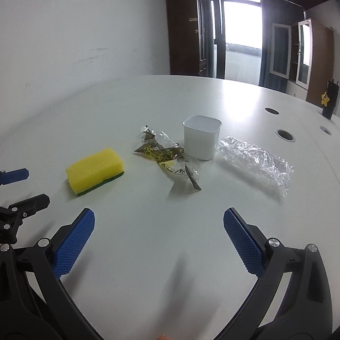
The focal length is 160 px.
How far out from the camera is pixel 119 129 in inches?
14.88

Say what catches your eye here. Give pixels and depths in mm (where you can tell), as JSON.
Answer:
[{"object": "green underside", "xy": [101, 183], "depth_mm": 244}, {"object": "white table", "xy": [134, 104], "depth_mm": 511}, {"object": "yellow star", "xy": [325, 99]}, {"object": "crumpled gold-and-brown wrapper", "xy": [165, 157], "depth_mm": 286}, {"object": "small white square bin", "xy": [201, 137], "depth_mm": 252}, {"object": "crushed clear plastic film", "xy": [257, 163]}]

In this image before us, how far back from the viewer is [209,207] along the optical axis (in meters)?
0.209

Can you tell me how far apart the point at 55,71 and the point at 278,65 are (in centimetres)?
312.0

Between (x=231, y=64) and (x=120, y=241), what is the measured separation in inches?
133.98

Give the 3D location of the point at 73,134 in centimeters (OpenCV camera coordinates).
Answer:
(-26.4, -9.7, 38.0)

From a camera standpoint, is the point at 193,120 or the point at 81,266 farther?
the point at 193,120

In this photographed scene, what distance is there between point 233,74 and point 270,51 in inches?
38.12

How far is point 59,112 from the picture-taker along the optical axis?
55.6 centimetres

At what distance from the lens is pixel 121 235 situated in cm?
18.0

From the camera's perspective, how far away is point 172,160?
281 mm

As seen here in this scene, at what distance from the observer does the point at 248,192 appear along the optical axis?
223 mm

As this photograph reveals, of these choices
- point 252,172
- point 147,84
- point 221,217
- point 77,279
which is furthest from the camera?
point 147,84

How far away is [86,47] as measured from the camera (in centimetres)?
72.8

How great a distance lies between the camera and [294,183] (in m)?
0.228

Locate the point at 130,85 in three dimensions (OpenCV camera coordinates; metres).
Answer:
(-0.204, -0.452, 0.758)

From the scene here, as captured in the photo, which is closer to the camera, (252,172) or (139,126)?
(252,172)

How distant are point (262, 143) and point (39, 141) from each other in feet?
2.026
